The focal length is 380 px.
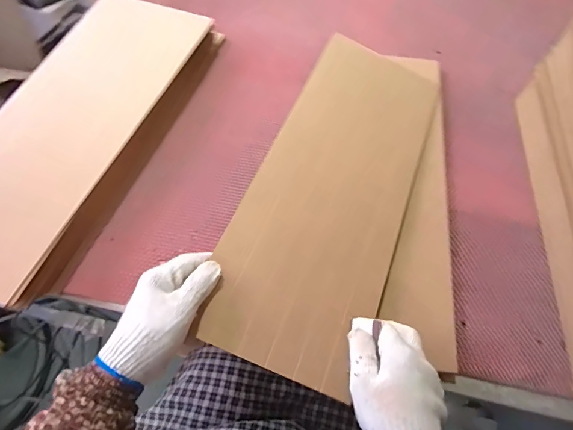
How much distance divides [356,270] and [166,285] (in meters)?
0.215

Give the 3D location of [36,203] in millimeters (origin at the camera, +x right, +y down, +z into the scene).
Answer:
(-370, -16, 598)

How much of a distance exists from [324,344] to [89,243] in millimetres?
357

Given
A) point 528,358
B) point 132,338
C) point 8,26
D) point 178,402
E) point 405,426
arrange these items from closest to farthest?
point 405,426 < point 132,338 < point 528,358 < point 178,402 < point 8,26

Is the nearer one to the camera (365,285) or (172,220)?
(365,285)

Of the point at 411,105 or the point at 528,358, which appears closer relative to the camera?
the point at 528,358

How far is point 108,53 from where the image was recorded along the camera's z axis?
2.125ft

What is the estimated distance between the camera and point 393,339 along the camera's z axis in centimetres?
37.4

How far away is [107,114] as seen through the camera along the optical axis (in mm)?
640

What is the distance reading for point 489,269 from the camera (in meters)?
0.489

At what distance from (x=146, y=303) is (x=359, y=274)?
0.236 metres

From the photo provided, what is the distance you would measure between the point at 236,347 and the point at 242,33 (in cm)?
60.1

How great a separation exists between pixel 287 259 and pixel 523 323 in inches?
12.14

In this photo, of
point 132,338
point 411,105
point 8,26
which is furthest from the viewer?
point 8,26

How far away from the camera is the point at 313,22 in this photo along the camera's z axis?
2.477 ft

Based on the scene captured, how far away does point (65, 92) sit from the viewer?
24.61 inches

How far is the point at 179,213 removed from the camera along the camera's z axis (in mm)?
564

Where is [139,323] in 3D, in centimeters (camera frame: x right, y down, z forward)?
(-13.5, 10.1, 36.6)

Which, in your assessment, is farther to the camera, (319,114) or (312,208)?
(319,114)

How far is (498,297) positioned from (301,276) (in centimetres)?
26.1

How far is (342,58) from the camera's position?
608mm

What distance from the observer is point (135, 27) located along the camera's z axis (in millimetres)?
651

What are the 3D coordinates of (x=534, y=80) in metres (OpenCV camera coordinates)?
(0.398, -0.216, 0.585)
